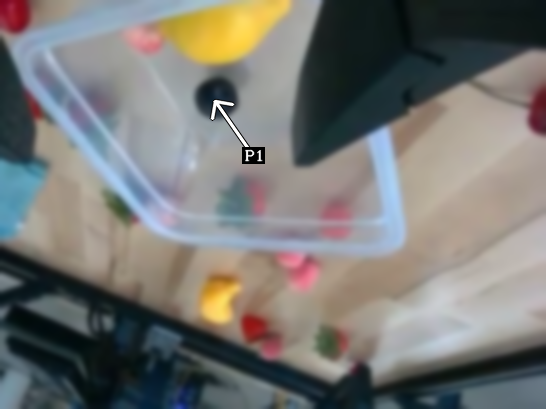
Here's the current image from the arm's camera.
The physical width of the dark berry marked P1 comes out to 2.7 cm.
